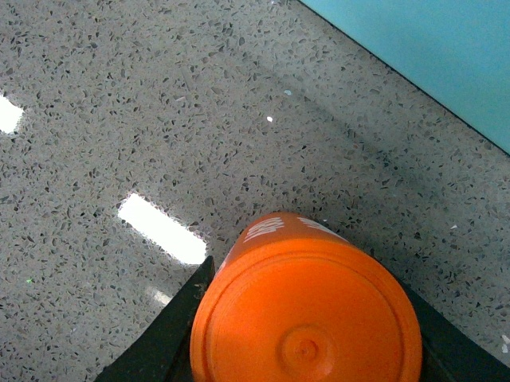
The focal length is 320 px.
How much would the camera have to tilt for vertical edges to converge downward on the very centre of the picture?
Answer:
Approximately 2 degrees
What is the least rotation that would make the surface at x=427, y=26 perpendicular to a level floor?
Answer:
Approximately 4 degrees
